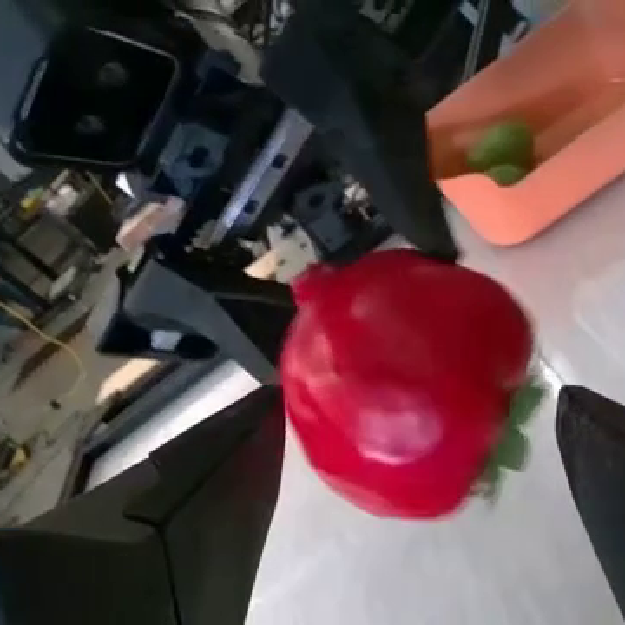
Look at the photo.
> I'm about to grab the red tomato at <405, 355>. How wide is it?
roughly 0.052 m
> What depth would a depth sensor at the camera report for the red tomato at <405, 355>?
Maybe 0.120 m.
